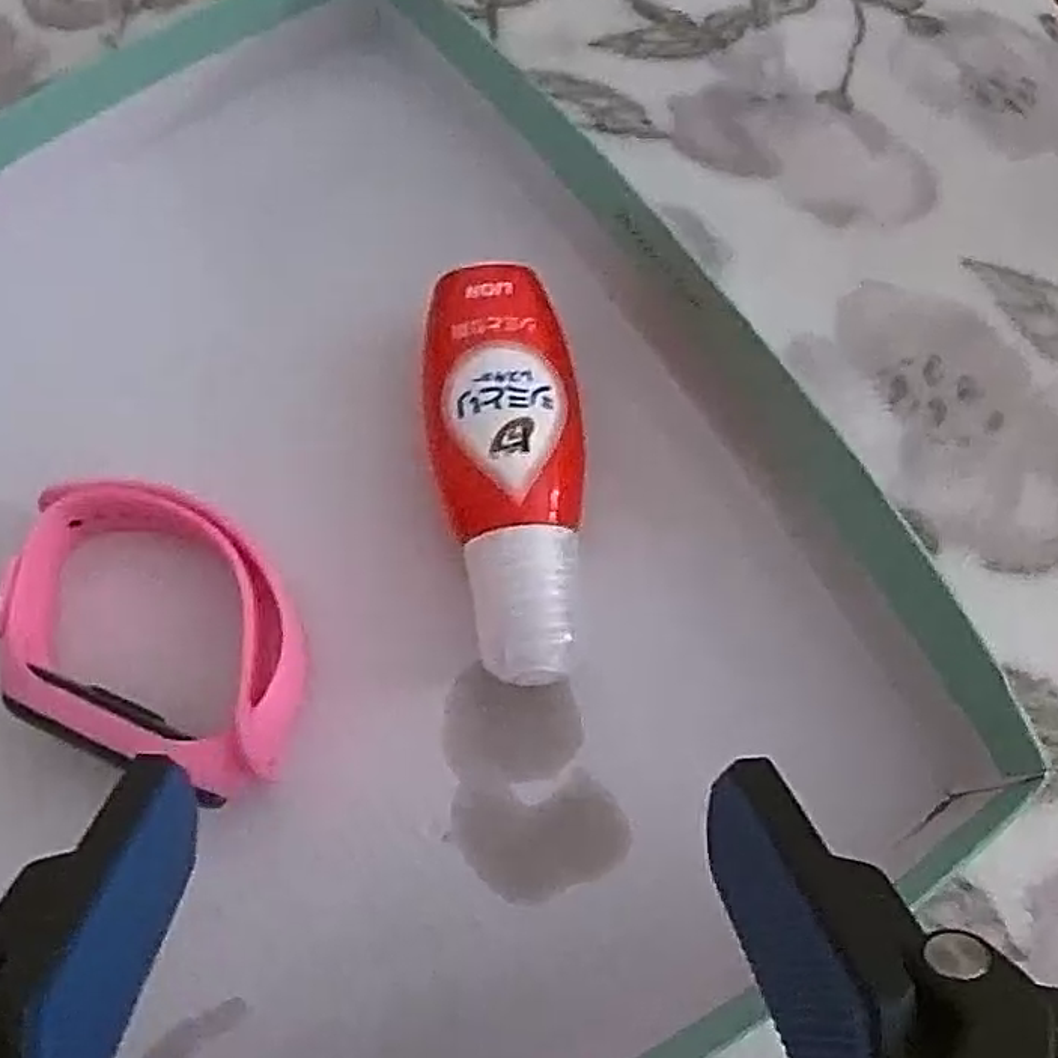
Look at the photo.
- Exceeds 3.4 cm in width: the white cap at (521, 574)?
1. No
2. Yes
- 1
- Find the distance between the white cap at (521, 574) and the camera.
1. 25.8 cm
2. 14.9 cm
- 2
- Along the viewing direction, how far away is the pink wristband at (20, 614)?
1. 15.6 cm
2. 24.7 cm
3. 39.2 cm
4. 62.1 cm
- 1
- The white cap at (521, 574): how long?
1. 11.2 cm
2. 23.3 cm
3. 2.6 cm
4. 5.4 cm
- 3
